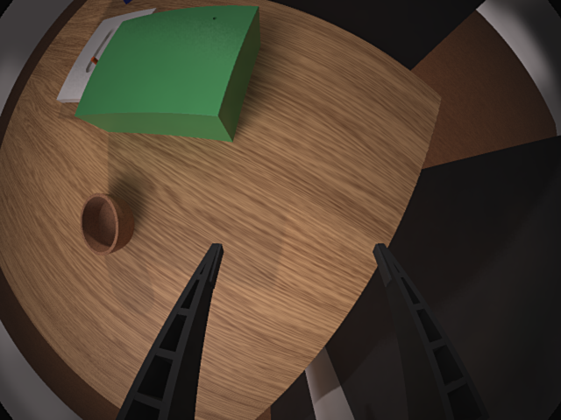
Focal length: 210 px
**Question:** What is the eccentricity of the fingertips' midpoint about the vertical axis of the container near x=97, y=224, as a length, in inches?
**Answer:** 8.8 inches

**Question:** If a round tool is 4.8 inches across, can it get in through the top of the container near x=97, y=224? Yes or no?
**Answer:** no

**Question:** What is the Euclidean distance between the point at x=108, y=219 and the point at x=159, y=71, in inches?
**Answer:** 7.7 inches

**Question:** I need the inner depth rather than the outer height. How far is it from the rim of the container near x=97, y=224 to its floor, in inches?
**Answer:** 1.2 inches

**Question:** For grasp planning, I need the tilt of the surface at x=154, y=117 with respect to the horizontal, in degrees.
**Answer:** 90°

